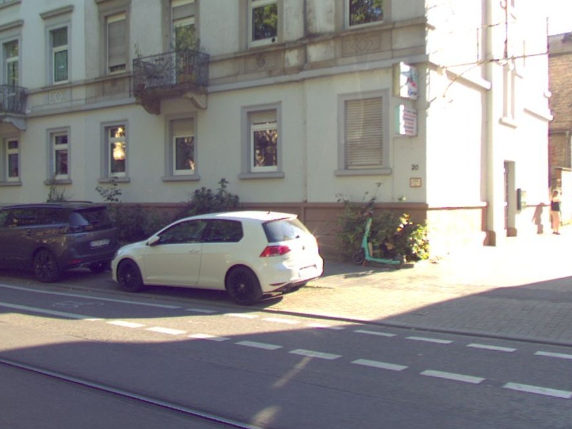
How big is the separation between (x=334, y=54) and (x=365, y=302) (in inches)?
316

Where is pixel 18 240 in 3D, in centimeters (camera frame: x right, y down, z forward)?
(-577, 56, 1344)

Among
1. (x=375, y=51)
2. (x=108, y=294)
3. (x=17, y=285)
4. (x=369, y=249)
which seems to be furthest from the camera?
(x=375, y=51)

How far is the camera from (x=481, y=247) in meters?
18.8

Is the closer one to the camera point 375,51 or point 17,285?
point 17,285

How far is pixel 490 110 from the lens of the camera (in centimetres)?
1980

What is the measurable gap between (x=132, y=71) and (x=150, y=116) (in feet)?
5.35

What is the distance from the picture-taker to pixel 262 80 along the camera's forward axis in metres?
17.8

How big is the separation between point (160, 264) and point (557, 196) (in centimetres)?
2408

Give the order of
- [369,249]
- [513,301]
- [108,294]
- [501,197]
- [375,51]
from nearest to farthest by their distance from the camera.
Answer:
1. [513,301]
2. [108,294]
3. [369,249]
4. [375,51]
5. [501,197]

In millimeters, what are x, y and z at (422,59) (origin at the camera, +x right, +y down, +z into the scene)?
(3053, -3453, 15450)

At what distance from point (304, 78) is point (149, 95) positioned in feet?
16.2

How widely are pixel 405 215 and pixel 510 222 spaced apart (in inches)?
300

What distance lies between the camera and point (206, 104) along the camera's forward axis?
1884 cm

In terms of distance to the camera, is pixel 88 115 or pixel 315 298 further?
pixel 88 115

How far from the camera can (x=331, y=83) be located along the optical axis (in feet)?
54.9

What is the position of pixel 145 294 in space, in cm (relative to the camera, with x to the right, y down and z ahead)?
(-255, 143, 1169)

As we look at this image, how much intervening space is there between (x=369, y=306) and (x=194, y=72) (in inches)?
433

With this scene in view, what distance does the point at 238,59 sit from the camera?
18.3 meters

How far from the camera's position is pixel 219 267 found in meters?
10.8

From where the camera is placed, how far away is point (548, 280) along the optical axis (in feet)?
41.5

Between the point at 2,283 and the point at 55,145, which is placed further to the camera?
the point at 55,145

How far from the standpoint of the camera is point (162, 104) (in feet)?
64.9
